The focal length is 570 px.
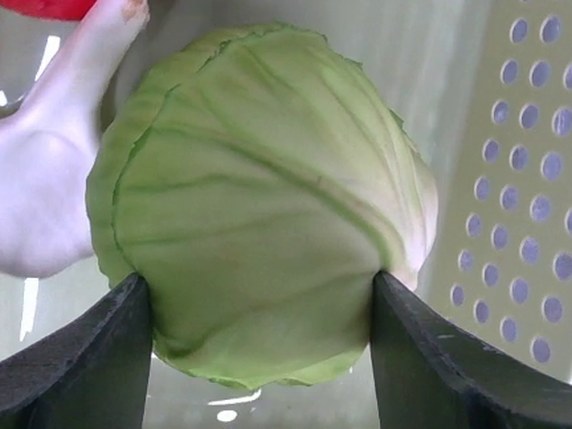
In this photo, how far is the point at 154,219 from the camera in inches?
5.14

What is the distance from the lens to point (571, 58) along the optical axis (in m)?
0.18

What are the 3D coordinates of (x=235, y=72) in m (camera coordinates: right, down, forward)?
(-0.012, -0.033, 0.134)

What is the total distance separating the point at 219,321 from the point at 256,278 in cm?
1.3

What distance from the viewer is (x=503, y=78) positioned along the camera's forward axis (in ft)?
0.70

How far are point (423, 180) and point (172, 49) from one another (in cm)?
10.1

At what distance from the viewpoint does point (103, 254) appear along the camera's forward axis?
0.14m

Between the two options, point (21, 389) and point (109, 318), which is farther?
point (109, 318)

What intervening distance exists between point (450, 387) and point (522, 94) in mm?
153

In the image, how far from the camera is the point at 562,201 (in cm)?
18.5

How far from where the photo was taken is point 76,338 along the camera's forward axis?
0.10 meters

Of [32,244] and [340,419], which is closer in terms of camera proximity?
[32,244]

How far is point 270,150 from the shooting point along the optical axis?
0.13 meters

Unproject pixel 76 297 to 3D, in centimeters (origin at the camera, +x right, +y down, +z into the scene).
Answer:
(-7.8, 3.1, 21.1)

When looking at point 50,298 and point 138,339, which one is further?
point 50,298

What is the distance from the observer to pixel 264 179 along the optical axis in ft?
0.41

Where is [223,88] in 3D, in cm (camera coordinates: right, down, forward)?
(-1.5, -2.9, 13.3)

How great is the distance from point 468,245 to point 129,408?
0.16 m

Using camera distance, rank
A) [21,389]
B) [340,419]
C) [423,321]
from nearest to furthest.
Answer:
[21,389] → [423,321] → [340,419]

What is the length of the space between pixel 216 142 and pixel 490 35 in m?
0.14

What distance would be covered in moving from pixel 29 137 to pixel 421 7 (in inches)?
5.84

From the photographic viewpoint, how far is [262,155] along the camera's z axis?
12.6 centimetres

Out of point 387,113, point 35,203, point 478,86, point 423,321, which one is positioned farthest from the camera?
point 478,86
